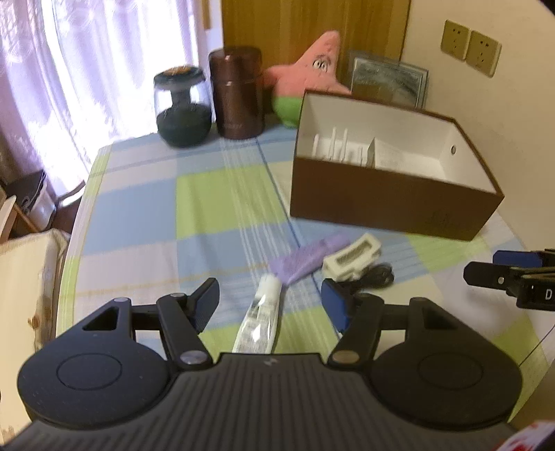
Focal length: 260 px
Q: How far apart are pixel (63, 177) and pixel (333, 80) in real space, point to point?
A: That's roughly 172.7cm.
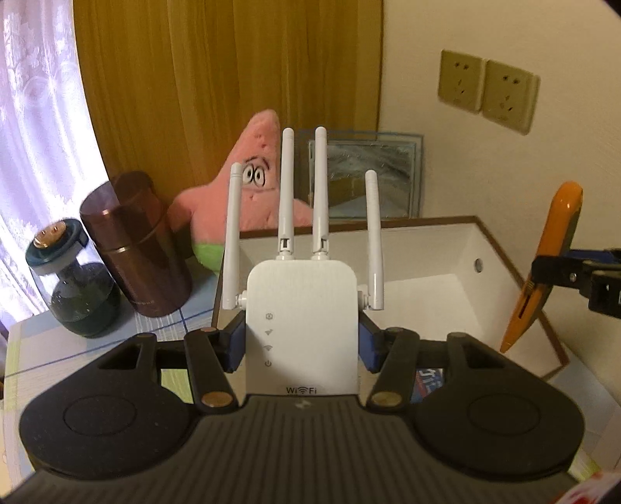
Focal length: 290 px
Q: How far apart are pixel (233, 150) and pixel (216, 77) in real space, point to point?
A: That's roughly 11.3cm.
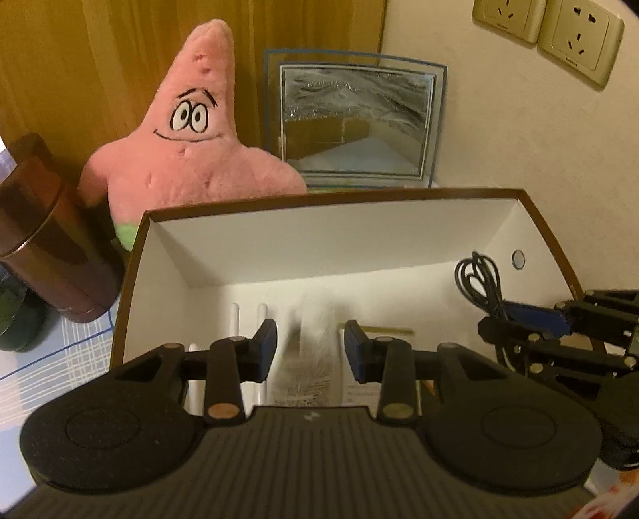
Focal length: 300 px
Q: How far apart are pixel (218, 101) and pixel (67, 273) in real space, point to point?
A: That's roughly 22.2cm.
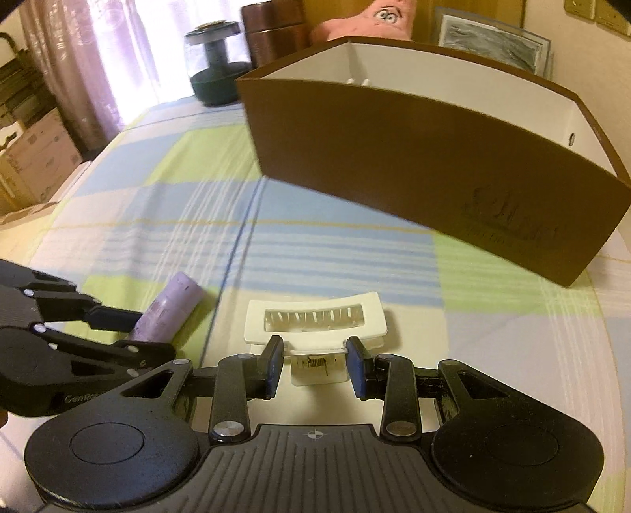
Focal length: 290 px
Q: How far apart are pixel (176, 409) and pixel (168, 71) in real space, point to point?
A: That's roughly 169.0cm.
